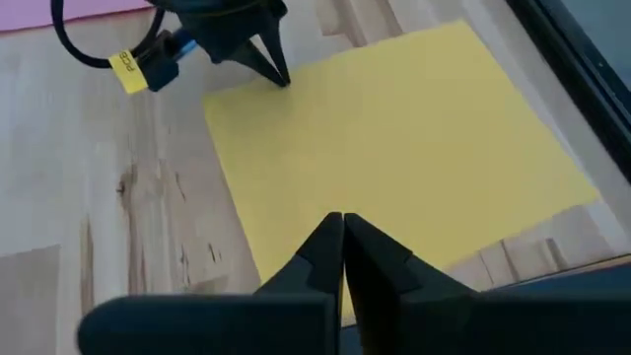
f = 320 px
1. How far away does the surface at (450, 168) sit from the point where this was shot?
The depth is 29.2 cm.
2. Range to the surface at (241, 167)?
28.4 cm from the camera.
3. Of the surface at (512, 40) and the surface at (512, 137), which one is farther from the camera?
The more distant is the surface at (512, 40).
